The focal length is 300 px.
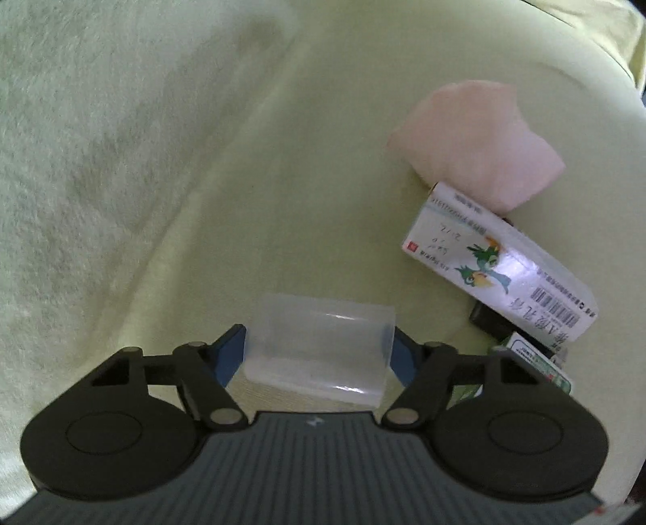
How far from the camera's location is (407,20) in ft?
0.802

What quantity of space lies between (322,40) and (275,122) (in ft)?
0.382

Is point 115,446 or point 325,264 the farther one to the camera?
point 325,264

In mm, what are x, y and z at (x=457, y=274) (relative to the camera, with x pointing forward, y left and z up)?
(160, -77, -7)

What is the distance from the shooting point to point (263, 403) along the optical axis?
16.7cm

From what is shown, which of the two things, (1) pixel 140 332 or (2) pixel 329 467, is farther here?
(1) pixel 140 332

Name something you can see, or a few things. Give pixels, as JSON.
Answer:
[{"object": "pale yellow-green blanket", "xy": [161, 161]}, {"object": "clear plastic cup", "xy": [320, 347]}, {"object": "crumpled pink tissue", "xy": [477, 137]}, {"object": "white medicine box", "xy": [501, 266]}]

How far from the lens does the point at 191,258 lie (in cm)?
18.7

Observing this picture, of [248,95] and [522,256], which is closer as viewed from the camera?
[522,256]

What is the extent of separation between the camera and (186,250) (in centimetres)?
18.9

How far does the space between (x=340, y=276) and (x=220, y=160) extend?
0.122m

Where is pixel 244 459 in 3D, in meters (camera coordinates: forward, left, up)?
(0.048, 0.015, -0.038)

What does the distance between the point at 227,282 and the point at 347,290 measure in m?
0.073

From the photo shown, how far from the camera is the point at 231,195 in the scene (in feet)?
0.640

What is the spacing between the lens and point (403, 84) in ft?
0.703

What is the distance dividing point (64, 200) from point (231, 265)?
4.35 inches

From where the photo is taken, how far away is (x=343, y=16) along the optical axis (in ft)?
0.812

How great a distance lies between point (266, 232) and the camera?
186mm
